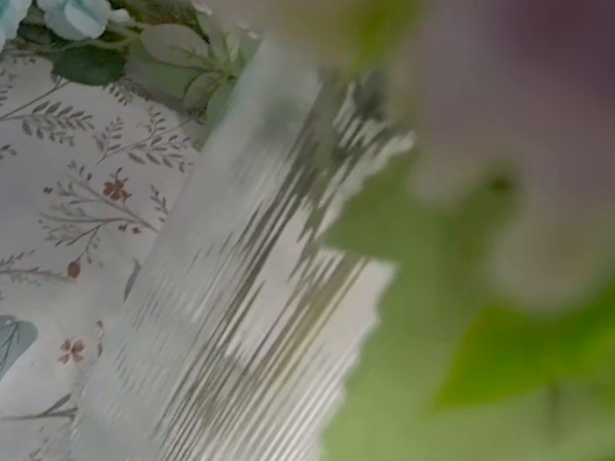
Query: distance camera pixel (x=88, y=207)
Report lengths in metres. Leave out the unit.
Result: 0.306
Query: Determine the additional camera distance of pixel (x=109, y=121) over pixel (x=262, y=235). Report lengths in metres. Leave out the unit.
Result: 0.209
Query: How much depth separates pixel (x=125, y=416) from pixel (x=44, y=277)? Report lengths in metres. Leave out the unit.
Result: 0.087
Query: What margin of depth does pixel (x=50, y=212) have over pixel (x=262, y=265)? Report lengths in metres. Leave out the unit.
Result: 0.156
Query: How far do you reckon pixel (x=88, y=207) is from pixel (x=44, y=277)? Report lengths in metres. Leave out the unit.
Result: 0.044
